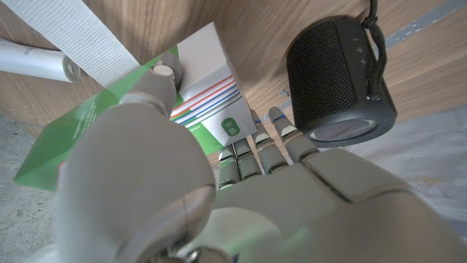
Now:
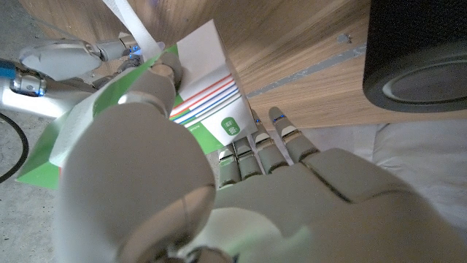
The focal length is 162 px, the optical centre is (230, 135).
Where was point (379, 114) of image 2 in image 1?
hidden
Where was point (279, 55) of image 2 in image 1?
hidden
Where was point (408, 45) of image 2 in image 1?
[309, 114]
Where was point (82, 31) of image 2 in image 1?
hidden
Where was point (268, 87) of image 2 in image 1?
hidden
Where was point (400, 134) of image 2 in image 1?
[359, 144]
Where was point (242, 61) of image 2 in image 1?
hidden
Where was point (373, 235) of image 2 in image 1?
on the gripper
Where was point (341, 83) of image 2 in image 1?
hidden
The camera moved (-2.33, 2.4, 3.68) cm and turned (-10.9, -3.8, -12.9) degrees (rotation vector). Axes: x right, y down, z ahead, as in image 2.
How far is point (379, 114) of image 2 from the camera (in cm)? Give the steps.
Same point in image 1: hidden, so can't triangulate
Depth by eye ≈ 34.8 cm
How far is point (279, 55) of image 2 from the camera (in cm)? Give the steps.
Same point in image 1: hidden, so can't triangulate
Depth by eye ≈ 26.3 cm
